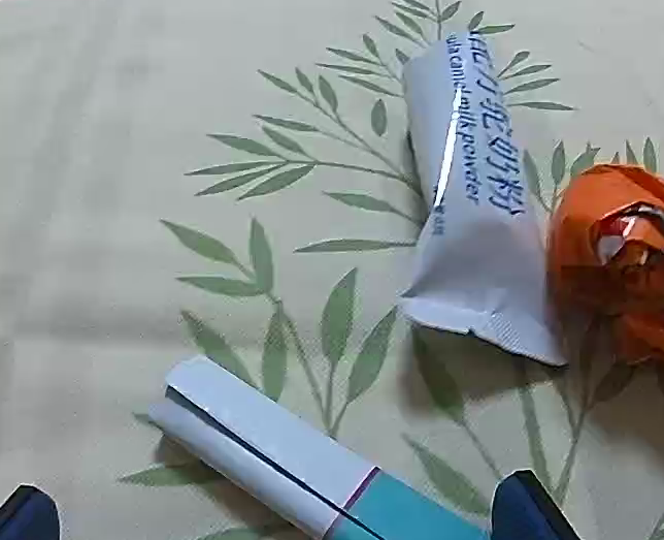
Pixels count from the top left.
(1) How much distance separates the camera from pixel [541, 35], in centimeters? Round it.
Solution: Close to 24 centimeters.
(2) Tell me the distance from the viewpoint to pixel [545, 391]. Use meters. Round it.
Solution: I'd say 0.14 meters.
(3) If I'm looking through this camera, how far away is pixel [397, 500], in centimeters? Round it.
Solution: Roughly 11 centimeters.
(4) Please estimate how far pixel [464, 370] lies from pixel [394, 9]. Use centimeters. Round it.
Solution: Around 18 centimeters, point to point.
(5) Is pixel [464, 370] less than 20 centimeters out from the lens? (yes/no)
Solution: yes
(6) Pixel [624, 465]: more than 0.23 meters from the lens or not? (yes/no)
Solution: no
